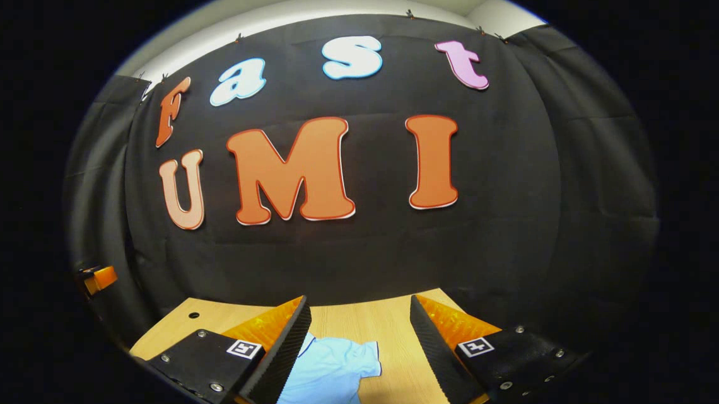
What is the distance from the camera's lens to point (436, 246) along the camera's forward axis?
58.3 cm

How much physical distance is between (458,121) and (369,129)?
27.5cm

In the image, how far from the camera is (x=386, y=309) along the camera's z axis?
56.3cm

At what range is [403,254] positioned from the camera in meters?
0.579

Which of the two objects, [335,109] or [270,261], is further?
[270,261]

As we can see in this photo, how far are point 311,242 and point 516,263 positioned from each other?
69.3 centimetres

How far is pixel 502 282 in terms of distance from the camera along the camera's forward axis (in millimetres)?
539

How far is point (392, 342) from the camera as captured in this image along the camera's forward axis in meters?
0.388

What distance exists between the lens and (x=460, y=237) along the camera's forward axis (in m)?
0.583

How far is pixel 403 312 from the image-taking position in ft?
1.740

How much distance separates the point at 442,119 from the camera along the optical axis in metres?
0.507

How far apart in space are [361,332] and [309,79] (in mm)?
817

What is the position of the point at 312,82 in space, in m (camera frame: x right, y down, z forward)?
(-0.130, -0.384, 0.465)

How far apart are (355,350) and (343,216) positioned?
0.408 m

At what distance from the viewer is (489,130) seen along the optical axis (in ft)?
1.702

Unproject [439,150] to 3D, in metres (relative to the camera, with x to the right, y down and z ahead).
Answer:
(0.225, -0.166, 0.525)

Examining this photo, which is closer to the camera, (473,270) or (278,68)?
(278,68)

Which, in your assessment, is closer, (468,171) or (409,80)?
(409,80)

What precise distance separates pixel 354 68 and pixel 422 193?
459 millimetres

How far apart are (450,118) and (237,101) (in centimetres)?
63.7

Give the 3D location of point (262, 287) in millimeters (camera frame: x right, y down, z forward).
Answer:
(-338, 333, 583)
